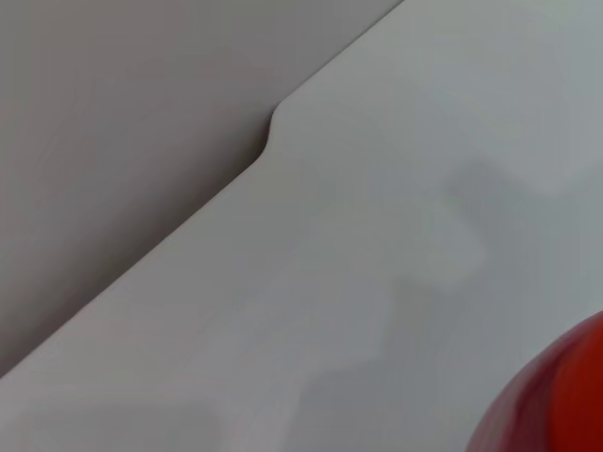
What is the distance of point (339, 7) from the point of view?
1.552 ft

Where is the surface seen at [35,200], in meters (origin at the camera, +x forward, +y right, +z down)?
(0.321, -0.133, -0.013)

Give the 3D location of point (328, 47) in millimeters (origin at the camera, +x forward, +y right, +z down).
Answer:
(491, 20, -136)

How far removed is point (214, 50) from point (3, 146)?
139 mm

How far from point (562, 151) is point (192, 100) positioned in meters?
0.255

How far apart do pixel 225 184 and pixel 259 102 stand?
6.4 centimetres

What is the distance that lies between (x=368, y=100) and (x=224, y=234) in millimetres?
160

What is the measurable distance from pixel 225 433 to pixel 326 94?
26.1 centimetres

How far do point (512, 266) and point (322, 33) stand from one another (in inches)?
8.49

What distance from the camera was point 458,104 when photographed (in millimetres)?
474

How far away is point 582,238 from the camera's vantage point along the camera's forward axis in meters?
0.404

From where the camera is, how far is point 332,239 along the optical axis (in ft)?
1.290

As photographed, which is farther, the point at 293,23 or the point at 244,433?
the point at 293,23

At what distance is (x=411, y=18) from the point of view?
53.6 cm

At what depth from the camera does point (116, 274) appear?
1.345ft

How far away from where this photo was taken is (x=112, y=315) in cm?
35.5

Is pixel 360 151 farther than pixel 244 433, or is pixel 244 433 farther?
pixel 360 151

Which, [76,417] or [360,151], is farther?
[360,151]

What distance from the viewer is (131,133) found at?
353 millimetres

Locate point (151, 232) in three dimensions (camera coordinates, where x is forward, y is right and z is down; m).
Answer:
(0.418, -0.098, 0.004)

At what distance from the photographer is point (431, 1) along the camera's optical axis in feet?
1.810
